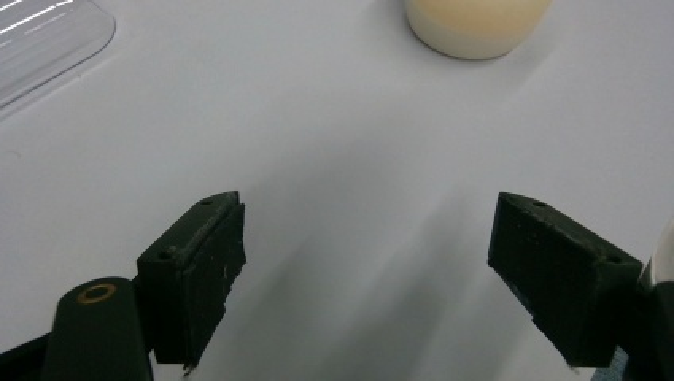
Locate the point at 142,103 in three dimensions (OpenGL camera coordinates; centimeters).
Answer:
(-9.0, 4.0, -15.9)

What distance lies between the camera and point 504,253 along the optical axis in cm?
8.9

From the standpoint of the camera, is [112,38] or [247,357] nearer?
[247,357]

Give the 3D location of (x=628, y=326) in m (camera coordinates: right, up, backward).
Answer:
(0.053, -0.025, -0.062)

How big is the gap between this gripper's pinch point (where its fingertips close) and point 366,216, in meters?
0.02

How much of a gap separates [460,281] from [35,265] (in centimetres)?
15.9

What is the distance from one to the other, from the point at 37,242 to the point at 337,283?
117 millimetres

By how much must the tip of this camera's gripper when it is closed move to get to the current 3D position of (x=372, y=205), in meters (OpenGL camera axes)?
(0.005, 0.002, -0.025)

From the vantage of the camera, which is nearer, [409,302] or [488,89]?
[409,302]

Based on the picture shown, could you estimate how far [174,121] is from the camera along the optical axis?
0.508 ft

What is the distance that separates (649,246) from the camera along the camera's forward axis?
5.16 inches

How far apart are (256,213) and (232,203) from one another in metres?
0.05

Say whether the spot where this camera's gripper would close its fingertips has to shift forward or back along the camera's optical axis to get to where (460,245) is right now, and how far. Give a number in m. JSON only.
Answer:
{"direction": "forward", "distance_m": 0.018}

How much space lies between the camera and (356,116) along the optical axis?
0.16 meters

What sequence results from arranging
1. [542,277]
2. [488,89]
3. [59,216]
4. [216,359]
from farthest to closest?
1. [488,89]
2. [59,216]
3. [216,359]
4. [542,277]

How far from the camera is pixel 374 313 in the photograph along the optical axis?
0.400ft

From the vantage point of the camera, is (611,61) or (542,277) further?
(611,61)

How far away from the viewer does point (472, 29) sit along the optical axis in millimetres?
147

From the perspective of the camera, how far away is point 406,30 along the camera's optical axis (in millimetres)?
179

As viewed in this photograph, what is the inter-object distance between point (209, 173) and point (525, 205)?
0.12 metres

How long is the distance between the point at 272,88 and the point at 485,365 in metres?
0.14

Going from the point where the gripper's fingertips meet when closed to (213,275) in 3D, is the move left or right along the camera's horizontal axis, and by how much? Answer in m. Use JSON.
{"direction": "left", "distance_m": 0.037}

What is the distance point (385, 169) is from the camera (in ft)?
0.48

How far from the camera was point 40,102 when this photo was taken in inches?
6.26

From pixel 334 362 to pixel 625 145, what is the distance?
153 mm

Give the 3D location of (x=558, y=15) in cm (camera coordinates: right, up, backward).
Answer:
(11.9, 9.5, -18.4)

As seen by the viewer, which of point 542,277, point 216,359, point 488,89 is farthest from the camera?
point 488,89
